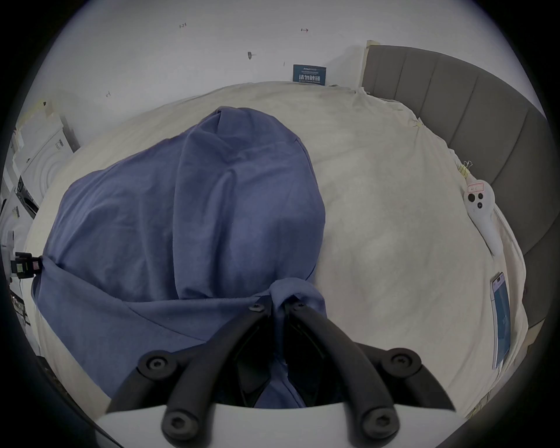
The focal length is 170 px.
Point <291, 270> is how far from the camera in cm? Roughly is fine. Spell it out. Twelve centimetres
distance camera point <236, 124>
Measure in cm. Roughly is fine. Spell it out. Nineteen centimetres
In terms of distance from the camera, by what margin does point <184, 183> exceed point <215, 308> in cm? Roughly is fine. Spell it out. Four centimetres
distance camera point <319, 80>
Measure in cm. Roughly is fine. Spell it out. Sixty-six centimetres
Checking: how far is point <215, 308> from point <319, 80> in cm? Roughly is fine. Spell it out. One hundred four centimetres
